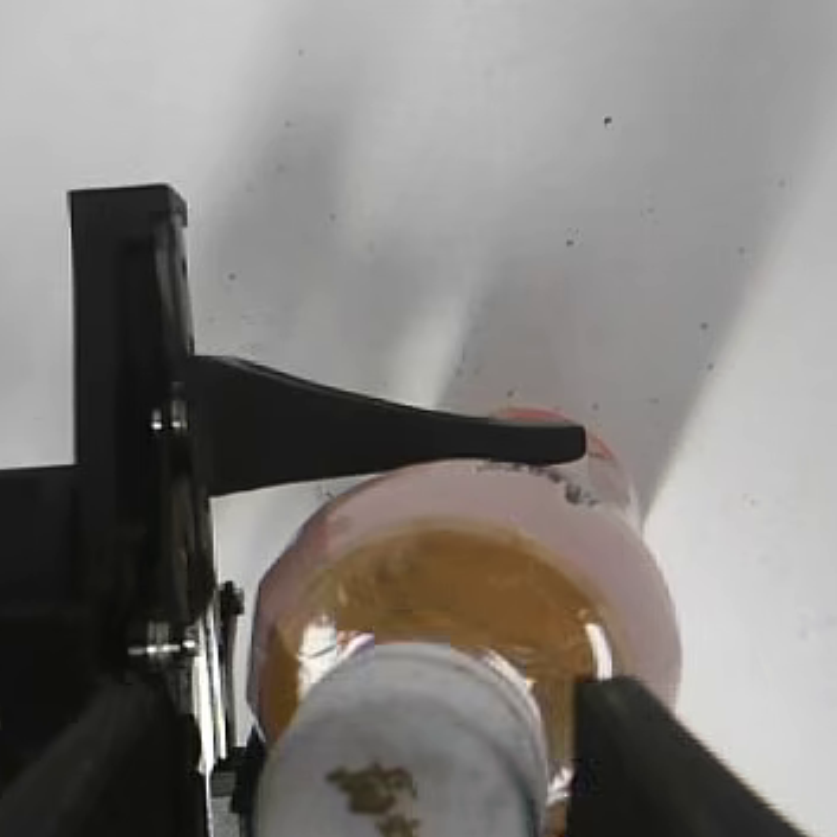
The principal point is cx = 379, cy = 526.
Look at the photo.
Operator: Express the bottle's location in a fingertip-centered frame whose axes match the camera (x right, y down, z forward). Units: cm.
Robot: [0.8, -1.5, 2.0]
